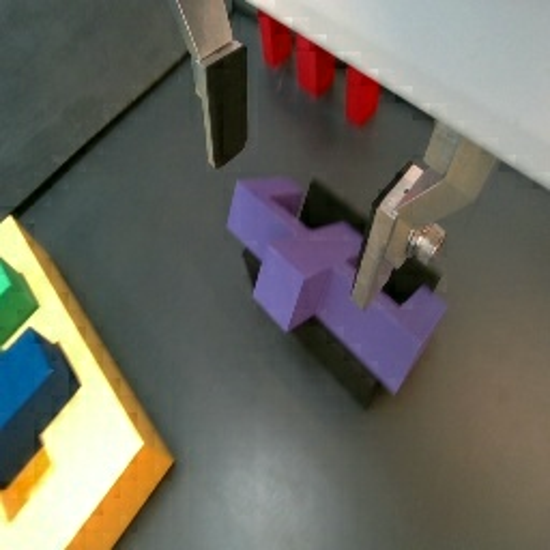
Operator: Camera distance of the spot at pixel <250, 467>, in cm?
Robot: 24.7 cm.
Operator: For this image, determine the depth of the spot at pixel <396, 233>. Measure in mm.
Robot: 106 mm.
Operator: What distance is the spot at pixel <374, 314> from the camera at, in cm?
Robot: 20.3 cm.
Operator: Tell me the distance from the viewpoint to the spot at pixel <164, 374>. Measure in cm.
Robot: 28.6 cm.
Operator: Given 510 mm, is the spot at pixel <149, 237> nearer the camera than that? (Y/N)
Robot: Y.
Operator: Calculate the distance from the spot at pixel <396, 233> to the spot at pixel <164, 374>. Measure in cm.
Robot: 23.3 cm.
